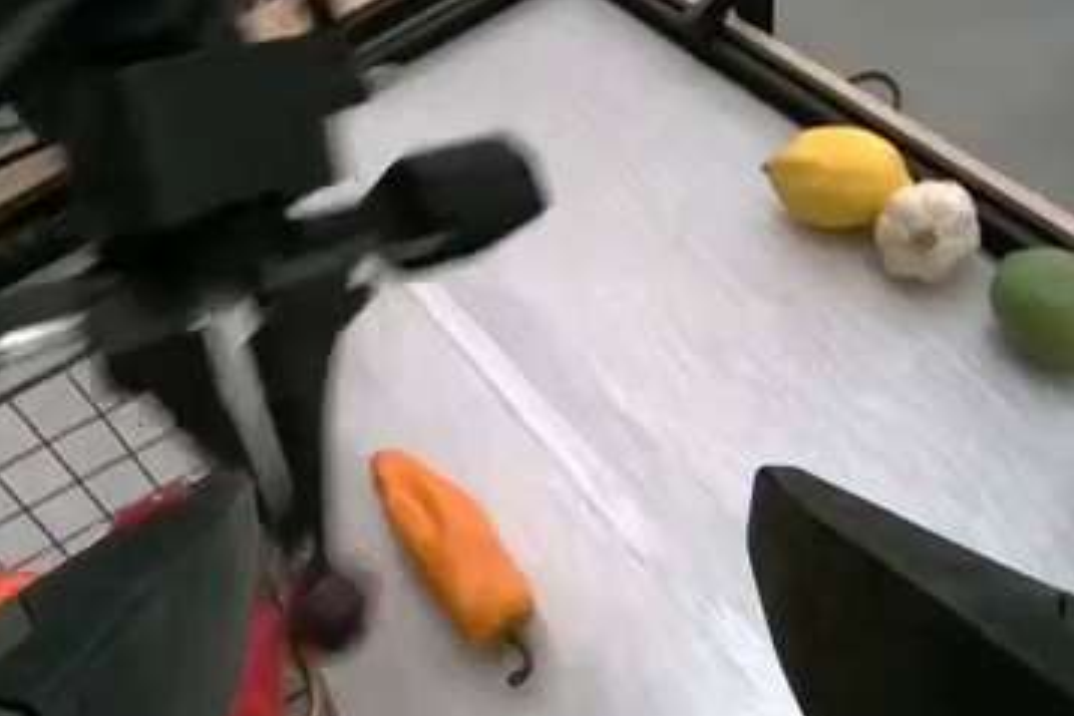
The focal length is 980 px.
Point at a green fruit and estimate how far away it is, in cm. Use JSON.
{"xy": [1054, 299], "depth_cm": 43.4}
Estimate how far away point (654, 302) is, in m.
0.543
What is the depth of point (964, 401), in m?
0.455
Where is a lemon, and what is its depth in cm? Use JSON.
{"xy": [834, 172], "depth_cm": 51.0}
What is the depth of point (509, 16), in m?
0.760
